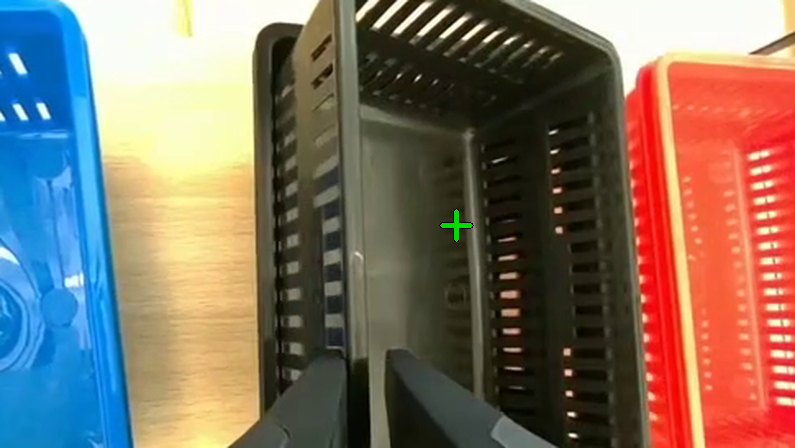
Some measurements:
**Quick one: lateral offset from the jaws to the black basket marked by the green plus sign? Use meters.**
right by 0.044

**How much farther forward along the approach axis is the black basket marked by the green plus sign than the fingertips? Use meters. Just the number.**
0.113

